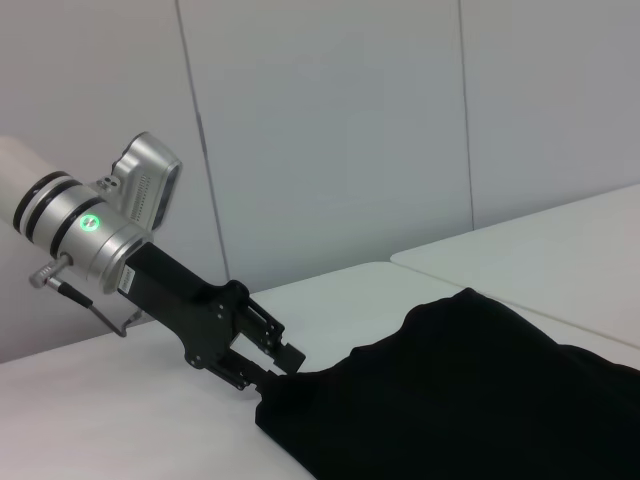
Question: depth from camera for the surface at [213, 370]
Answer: 0.479 m

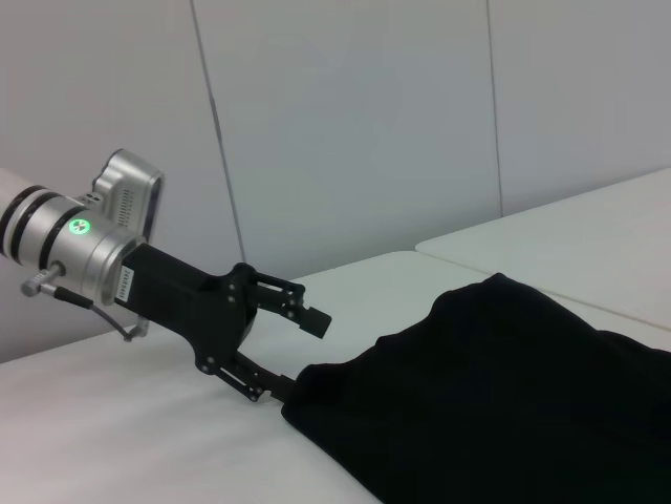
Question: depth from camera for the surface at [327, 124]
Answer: 0.819 m

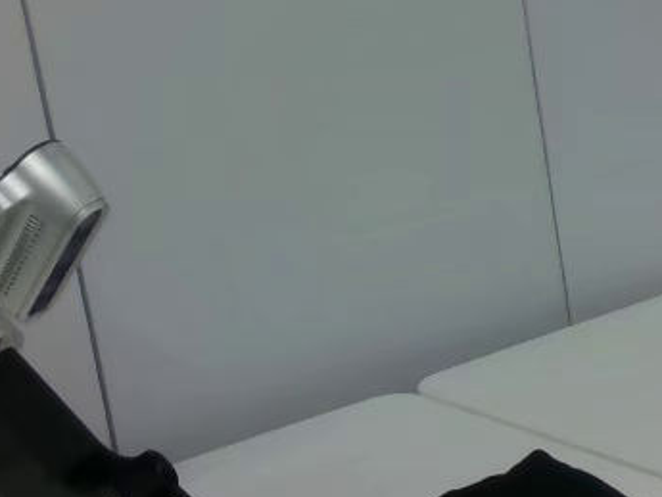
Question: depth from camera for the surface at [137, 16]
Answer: 0.809 m

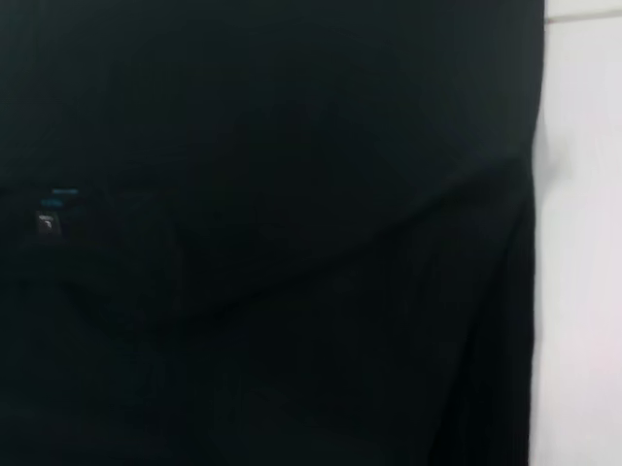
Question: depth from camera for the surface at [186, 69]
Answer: 0.407 m

